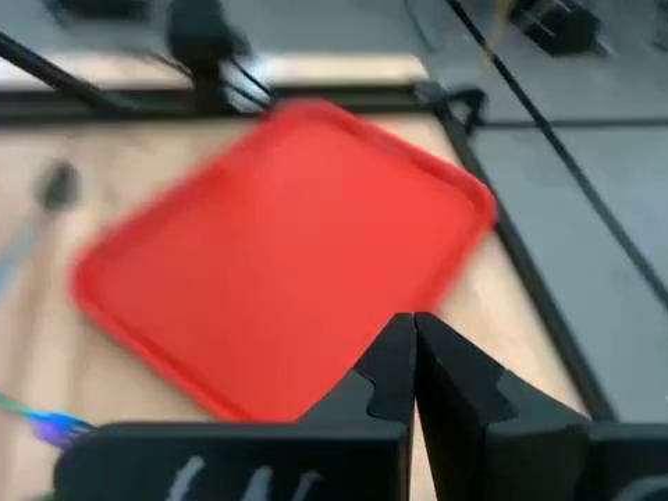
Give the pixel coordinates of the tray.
288,272
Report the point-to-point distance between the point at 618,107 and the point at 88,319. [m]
2.770
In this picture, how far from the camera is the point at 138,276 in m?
0.501
